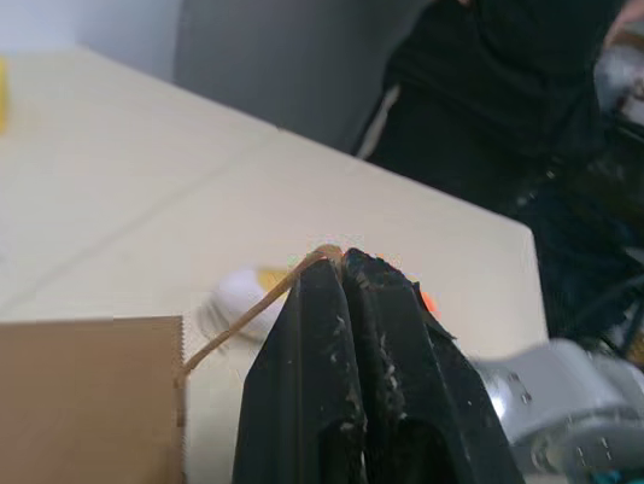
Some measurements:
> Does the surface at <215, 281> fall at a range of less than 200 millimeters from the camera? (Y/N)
N
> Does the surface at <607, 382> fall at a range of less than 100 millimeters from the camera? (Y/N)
N
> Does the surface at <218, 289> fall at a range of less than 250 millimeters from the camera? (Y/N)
N
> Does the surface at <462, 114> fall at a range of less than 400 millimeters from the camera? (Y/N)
N
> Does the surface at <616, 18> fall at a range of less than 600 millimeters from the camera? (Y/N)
N
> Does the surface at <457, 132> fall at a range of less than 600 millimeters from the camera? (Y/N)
N
